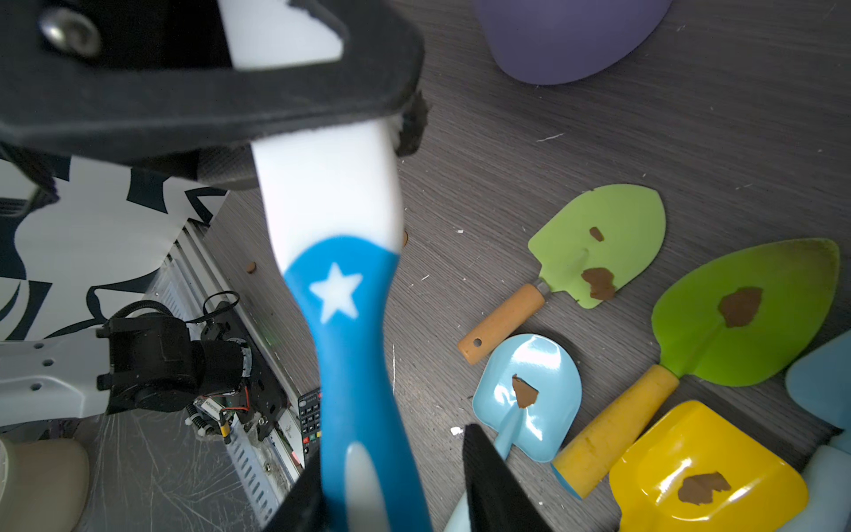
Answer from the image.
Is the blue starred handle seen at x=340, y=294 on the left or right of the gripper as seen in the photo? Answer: left
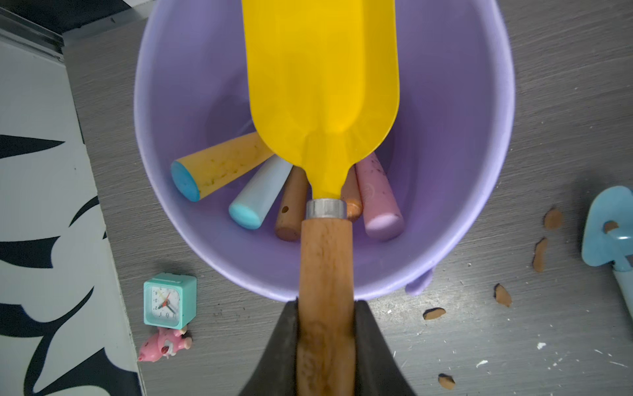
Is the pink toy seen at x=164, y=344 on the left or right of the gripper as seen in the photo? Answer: left
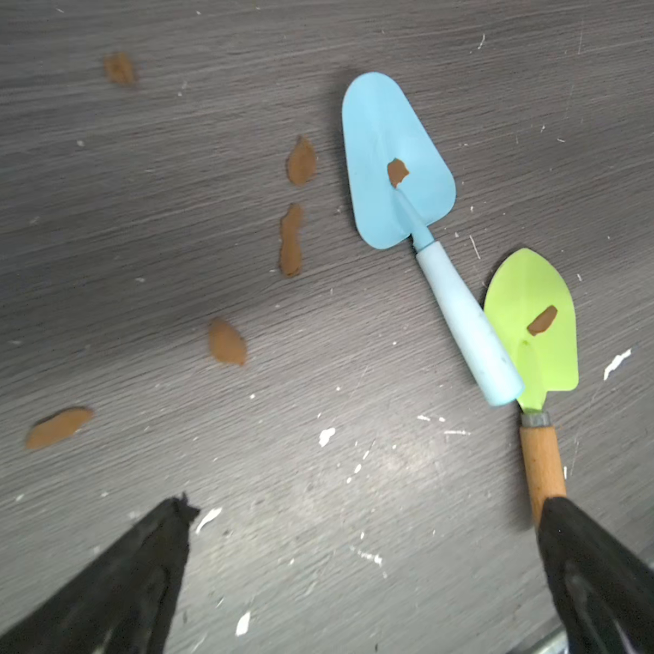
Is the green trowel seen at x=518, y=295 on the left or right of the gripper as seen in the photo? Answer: right
